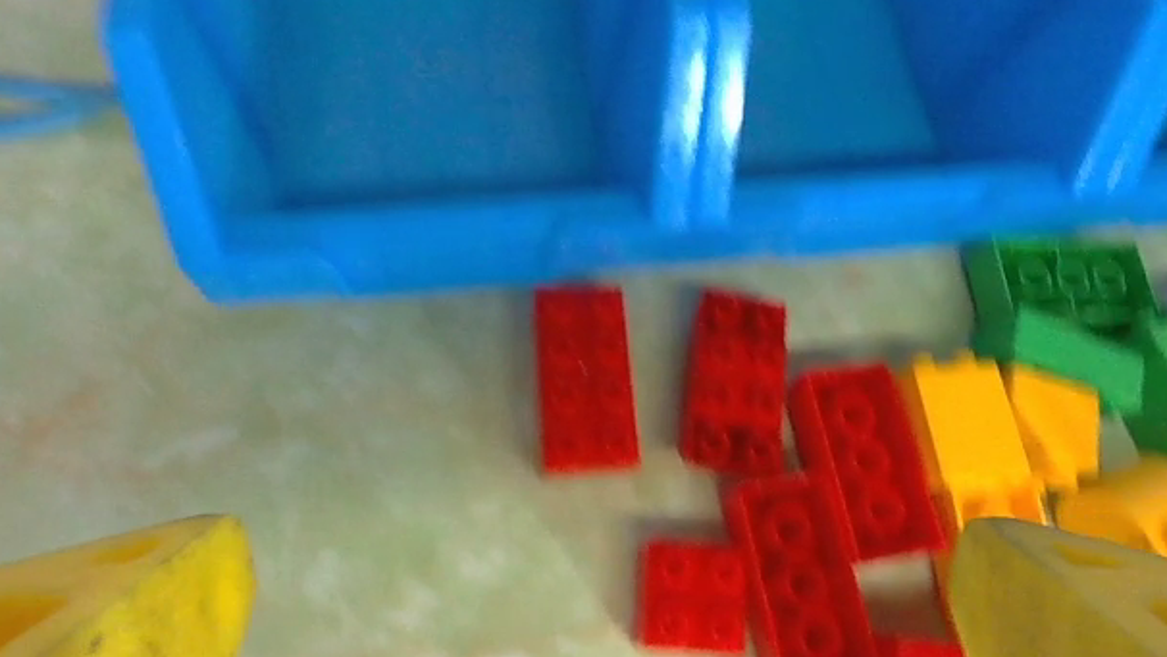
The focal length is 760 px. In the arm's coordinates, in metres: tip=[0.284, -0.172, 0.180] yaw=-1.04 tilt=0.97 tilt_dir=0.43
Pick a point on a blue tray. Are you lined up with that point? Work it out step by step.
Blue tray: at (434, 49)
Where the gripper would land if lowered straight down: (525, 583)
Error right in the image ≈ -0.051 m
Error up in the image ≈ 0.207 m
Image right, in the arm's axes = (cos(yaw), sin(yaw)) = (cos(-1.04), sin(-1.04)) = (0.506, -0.862)
Image up, in the arm's axes = (-sin(yaw), cos(yaw)) = (0.862, 0.506)
Move = error right × image right + error up × image up = -0.051 × (0.506, -0.862) + 0.207 × (0.862, 0.506) = (0.153, 0.149) m
New position = tip + move = (0.284, -0.172) + (0.153, 0.149) = (0.437, -0.023) m
Distance to move = √(0.153² + 0.149²) = 0.214 m
Lined up (within 0.02 m)? 0.214 ≥ 0.02, so no
